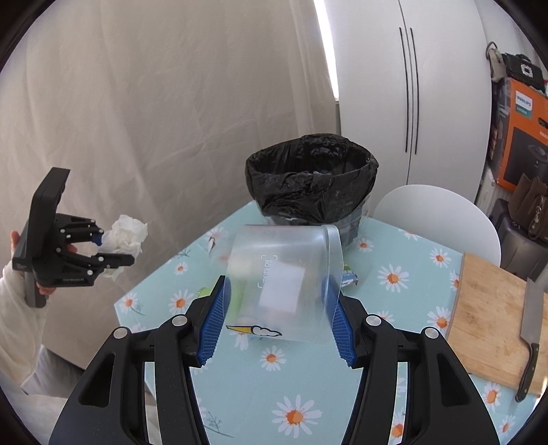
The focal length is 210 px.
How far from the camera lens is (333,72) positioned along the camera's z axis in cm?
104.5

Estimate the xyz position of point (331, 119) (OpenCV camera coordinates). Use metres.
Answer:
(0.371, -0.692, 1.191)

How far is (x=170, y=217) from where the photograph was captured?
66.8cm

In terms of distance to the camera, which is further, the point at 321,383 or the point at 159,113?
the point at 159,113

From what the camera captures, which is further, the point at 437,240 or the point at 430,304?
the point at 437,240

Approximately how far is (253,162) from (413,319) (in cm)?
41.3

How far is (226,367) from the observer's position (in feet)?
0.885

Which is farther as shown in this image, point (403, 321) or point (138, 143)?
point (138, 143)

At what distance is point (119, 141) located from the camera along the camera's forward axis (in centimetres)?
45.1

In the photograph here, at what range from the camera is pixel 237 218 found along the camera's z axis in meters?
0.581

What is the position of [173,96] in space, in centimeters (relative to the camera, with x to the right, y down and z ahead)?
(-31.7, -41.6, 52.1)

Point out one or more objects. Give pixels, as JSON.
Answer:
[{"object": "clear smooth plastic cup", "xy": [284, 277]}]

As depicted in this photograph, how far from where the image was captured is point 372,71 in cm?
87.5

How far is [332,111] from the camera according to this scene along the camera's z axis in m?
1.166

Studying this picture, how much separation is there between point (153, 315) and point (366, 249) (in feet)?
1.532

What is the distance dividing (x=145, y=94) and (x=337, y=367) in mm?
792

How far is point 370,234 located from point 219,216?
1.917 feet

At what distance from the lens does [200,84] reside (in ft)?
1.851
